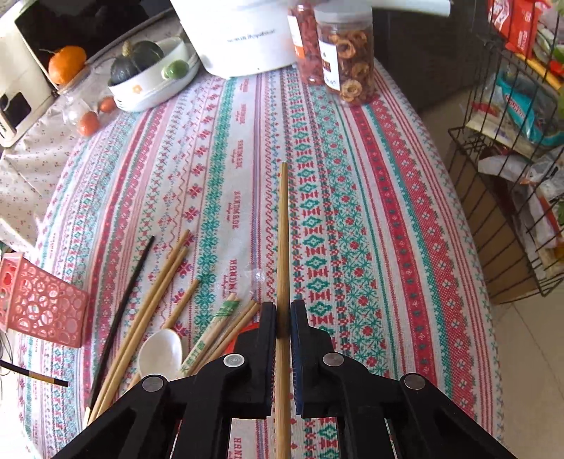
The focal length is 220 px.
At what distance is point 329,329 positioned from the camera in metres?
0.17

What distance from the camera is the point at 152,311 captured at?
0.677 ft

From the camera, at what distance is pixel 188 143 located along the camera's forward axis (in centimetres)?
30.1

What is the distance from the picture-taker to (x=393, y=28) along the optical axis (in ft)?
1.18

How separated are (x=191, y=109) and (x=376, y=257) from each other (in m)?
0.32

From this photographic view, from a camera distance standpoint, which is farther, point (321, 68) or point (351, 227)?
point (321, 68)

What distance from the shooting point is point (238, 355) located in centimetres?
7.7

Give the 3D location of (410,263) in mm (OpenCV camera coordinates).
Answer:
(96, 19, 180)

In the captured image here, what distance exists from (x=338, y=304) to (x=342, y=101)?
231 millimetres

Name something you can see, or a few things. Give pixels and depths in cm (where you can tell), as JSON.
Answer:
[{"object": "white spoon", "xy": [160, 355], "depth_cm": 18.4}, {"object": "long bamboo chopstick", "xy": [283, 230]}, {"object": "shorter bamboo stick", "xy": [183, 300], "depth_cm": 20.4}]

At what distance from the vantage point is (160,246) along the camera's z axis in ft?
0.78

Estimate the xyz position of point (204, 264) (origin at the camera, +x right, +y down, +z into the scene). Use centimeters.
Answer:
(-6.9, 2.4, 22.0)

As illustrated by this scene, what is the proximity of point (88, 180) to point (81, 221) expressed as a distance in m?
0.09

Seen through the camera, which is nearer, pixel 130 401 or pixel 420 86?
pixel 130 401

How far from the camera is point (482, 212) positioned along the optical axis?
0.34m

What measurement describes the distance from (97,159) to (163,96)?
0.499 feet

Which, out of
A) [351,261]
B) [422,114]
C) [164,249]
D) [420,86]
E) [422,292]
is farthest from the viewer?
[422,114]

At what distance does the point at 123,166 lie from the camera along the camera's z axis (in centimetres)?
31.3
